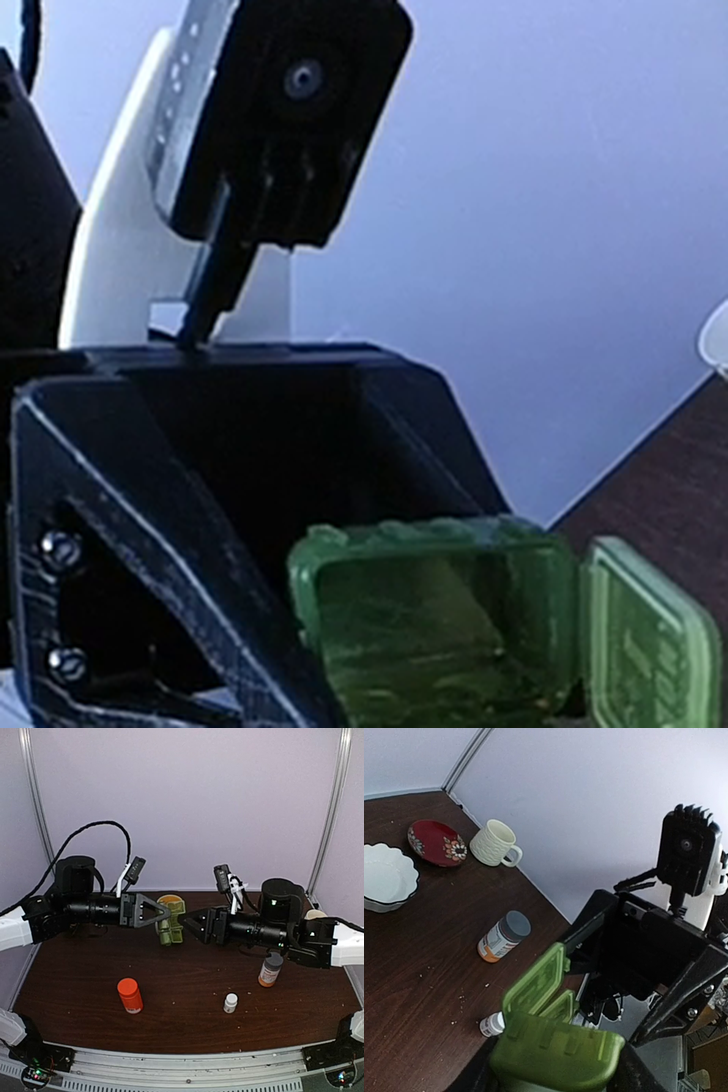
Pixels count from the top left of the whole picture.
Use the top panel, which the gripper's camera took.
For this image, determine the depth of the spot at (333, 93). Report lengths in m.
0.159 metres
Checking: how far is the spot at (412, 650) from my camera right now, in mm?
121 millimetres
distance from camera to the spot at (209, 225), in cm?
16.3 centimetres
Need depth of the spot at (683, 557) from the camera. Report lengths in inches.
22.5 inches
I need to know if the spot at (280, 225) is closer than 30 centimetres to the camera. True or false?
true
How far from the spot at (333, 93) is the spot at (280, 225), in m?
0.026 metres
